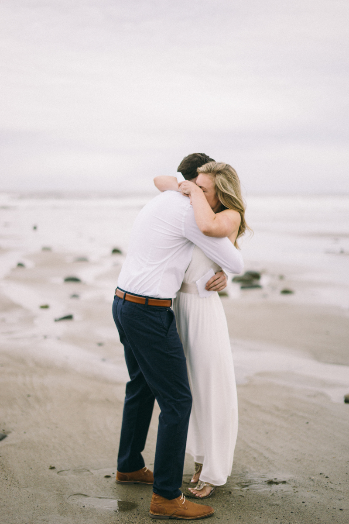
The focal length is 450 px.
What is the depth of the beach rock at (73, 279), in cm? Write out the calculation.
Edges: (64, 279), (80, 279)
Real span ≈ 38.4 cm
Apparent span = 80 - 64 = 16 px
Depth = focal length × real span / apparent span = 450 × 38.4 / 16 = 1080.0 cm
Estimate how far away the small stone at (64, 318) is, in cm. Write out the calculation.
Edges: (54, 319), (73, 316)
Real span ≈ 32.0 cm
Apparent span = √((73 - 54)² + (319 - 316)²) = 19 px
Depth = focal length × real span / apparent span = 450 × 32.0 / 19 = 757.9 cm
